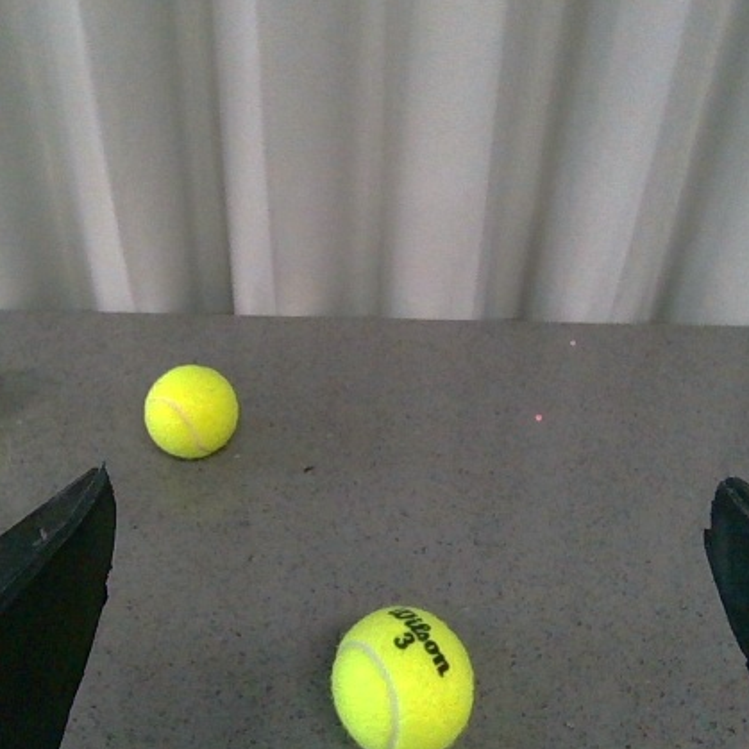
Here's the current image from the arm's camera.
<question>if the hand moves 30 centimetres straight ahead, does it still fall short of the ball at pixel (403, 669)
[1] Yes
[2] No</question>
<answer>2</answer>
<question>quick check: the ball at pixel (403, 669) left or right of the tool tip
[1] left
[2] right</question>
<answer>2</answer>
